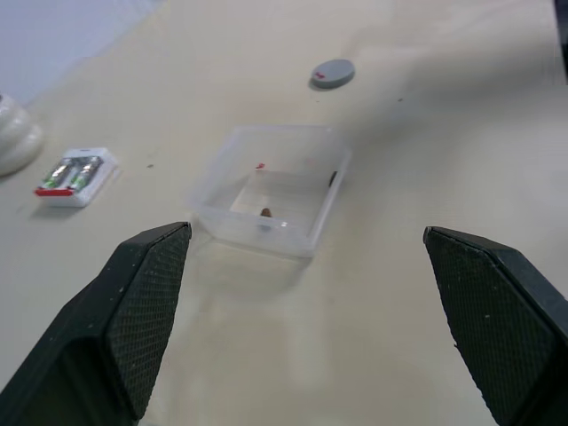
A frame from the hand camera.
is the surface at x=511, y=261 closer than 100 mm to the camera yes
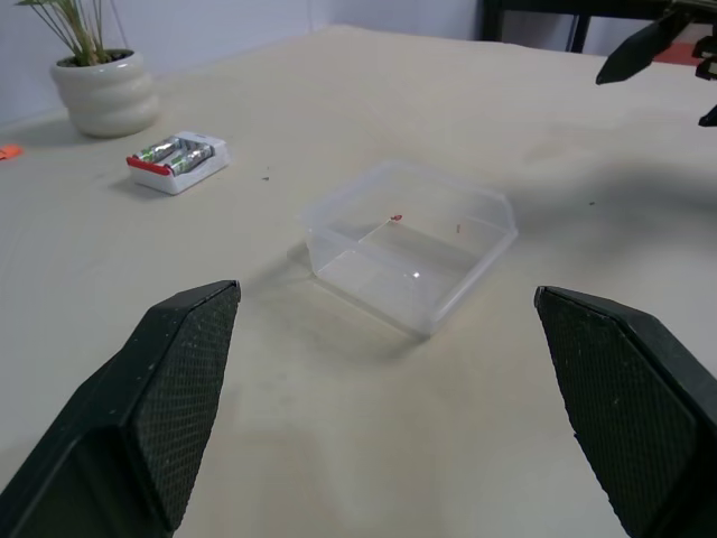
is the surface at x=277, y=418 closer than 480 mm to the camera yes
